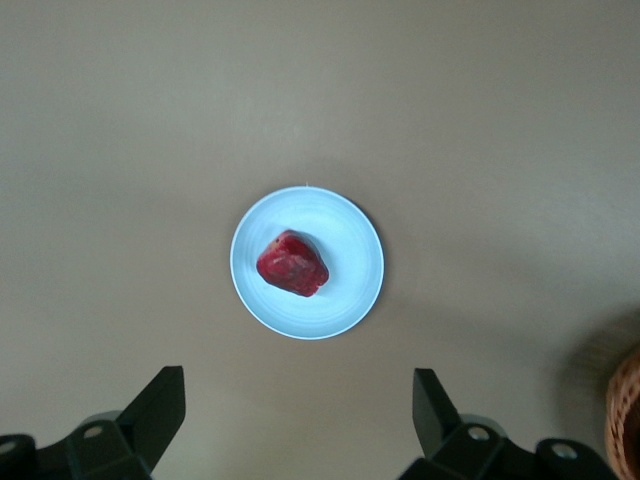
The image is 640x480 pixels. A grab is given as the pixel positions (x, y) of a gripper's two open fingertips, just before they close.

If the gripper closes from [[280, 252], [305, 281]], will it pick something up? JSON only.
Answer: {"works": false, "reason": "too_narrow"}

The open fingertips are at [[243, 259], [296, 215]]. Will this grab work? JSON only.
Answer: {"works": false, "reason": "slips"}

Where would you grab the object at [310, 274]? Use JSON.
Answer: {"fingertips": [[268, 240], [318, 293]]}

